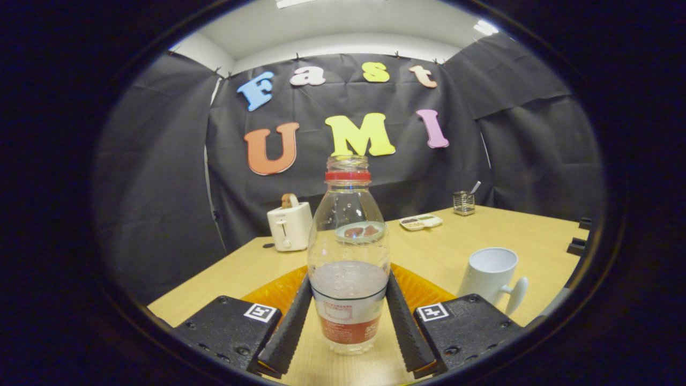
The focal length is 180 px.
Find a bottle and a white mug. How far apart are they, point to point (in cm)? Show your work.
Bottle: at (349, 264), depth ≈ 9.9 cm
White mug: at (489, 261), depth ≈ 14.7 cm
Offset in the image plane ≈ 17.5 cm
Depth offset = 14.7 − 9.9 = 4.8 cm
Distance = √(offset in the image plane² + depth offset²) = √(17.5² + 4.8²) = 18.1 cm
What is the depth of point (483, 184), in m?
0.909
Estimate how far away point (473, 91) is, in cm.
79.4
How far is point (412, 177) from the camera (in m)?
0.873
